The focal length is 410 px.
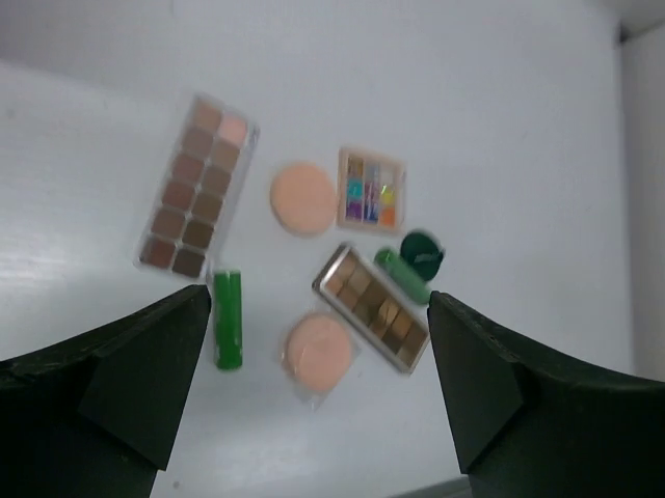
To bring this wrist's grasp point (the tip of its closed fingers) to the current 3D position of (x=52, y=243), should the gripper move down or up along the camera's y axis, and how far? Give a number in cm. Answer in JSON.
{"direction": "up", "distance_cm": 2.2}

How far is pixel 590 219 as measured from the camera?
1.991 ft

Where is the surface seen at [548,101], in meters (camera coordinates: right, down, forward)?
(0.304, -0.214, 0.569)

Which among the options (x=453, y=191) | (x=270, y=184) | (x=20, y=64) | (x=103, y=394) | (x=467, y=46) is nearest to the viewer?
(x=103, y=394)

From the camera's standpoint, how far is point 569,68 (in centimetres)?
61.5

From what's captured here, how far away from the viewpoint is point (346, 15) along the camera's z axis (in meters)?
0.379

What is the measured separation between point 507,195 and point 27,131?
0.468 m

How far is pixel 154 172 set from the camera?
272 millimetres

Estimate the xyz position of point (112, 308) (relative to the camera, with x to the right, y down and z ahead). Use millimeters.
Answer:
(-138, 35, 254)

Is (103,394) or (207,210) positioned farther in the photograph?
(207,210)

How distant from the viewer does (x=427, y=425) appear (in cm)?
39.2

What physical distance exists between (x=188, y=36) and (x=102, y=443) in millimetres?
296

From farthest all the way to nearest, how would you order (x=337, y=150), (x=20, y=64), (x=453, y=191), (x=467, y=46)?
(x=467, y=46), (x=453, y=191), (x=337, y=150), (x=20, y=64)

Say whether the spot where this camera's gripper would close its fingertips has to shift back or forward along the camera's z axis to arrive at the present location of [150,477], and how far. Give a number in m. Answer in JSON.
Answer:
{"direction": "back", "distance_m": 0.045}

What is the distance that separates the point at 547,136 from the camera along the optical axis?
1.832ft

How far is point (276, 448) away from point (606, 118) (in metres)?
0.716

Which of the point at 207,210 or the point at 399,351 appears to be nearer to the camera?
the point at 207,210

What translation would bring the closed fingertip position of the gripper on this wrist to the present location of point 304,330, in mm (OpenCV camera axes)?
(-15, 44, 171)

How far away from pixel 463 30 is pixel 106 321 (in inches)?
18.91

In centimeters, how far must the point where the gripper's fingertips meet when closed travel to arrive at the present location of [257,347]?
17.1

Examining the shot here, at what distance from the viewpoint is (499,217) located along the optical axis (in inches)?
18.91

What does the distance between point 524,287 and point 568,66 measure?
0.369 m

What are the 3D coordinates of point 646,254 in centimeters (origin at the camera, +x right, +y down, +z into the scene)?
(52.3, 0.3, 67.1)

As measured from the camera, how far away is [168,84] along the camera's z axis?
0.932 feet

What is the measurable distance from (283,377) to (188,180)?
0.162 metres

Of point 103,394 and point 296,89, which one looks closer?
point 103,394

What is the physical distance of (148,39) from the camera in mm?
279
